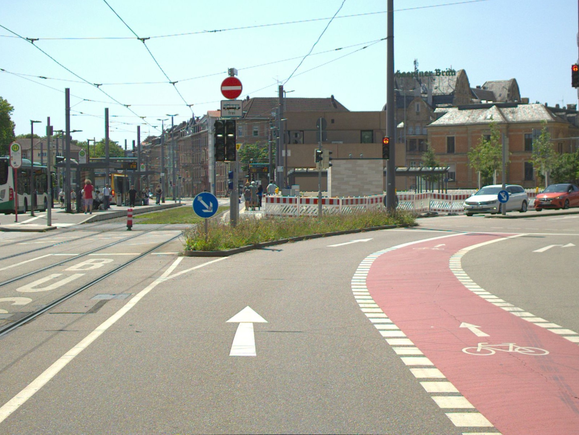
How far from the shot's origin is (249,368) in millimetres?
11097

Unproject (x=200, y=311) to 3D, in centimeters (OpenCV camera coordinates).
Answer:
(-116, 121, 1610)

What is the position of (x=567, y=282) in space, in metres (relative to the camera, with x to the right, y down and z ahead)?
(4.95, 1.15, 22.08)

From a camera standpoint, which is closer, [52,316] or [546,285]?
[52,316]

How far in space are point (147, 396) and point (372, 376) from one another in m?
2.09

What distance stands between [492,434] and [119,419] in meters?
2.56

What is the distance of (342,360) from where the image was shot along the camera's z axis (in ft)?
37.2

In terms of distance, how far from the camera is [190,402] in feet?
30.6

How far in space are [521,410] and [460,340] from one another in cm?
401

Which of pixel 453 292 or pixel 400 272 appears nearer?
pixel 453 292

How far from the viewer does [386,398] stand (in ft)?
30.8

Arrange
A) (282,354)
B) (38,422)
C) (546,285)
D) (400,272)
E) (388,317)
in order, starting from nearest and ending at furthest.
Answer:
(38,422)
(282,354)
(388,317)
(546,285)
(400,272)

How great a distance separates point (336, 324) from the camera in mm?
14525

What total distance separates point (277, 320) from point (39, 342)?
3.30 meters

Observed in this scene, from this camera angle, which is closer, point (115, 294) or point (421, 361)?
point (421, 361)

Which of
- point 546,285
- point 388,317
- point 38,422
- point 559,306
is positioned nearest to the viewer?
point 38,422

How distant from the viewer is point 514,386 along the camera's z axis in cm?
1017

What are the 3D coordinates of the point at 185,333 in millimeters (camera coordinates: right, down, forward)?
(-1144, 1267, 13686)

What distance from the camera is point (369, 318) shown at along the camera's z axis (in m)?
15.4

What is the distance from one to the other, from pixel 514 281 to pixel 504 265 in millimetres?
4193

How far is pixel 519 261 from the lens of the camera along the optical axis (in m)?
27.5

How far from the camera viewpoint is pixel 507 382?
33.7 feet

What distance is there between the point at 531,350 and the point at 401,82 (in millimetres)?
33884
